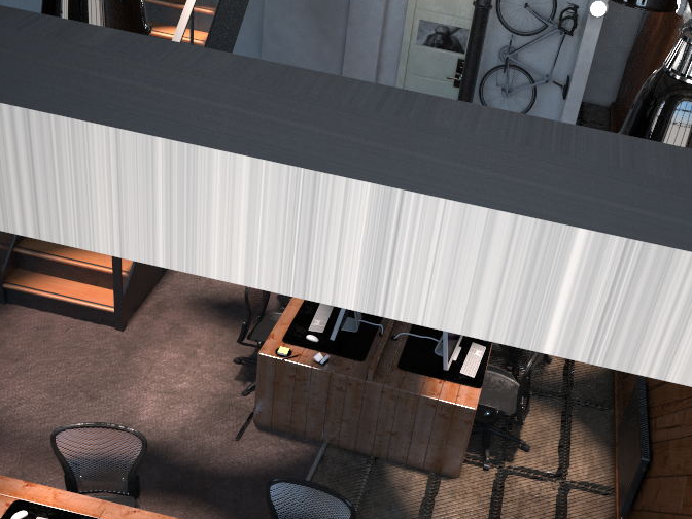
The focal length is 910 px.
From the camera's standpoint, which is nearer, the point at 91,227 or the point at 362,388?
the point at 91,227

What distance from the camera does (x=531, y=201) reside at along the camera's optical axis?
0.35 m

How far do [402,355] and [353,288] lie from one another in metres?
6.96

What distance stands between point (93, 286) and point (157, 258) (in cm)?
846

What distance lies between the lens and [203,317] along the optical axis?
868 cm

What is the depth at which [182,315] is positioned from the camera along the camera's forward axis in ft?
28.4

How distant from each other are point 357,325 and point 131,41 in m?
7.04

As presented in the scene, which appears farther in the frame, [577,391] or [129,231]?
[577,391]

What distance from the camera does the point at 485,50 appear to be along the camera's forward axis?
38.2 feet

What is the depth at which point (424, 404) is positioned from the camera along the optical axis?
6.93 metres

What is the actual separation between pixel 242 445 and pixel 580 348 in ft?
23.4

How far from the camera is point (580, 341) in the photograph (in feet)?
1.19

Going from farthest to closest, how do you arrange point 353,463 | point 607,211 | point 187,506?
point 353,463
point 187,506
point 607,211

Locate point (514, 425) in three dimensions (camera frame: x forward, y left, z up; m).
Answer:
(7.83, -1.47, -1.45)

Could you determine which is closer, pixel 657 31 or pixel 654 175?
pixel 654 175

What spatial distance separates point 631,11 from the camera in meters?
13.8

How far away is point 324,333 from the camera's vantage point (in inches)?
292

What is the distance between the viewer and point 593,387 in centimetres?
839

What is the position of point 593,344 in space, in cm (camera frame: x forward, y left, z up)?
(36, -10, -3)

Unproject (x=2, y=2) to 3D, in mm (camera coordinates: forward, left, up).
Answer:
(13543, 4865, 3642)

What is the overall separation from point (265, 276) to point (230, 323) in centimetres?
833

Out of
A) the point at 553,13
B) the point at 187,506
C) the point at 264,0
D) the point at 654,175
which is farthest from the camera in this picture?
the point at 264,0

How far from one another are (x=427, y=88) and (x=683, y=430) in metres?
7.35
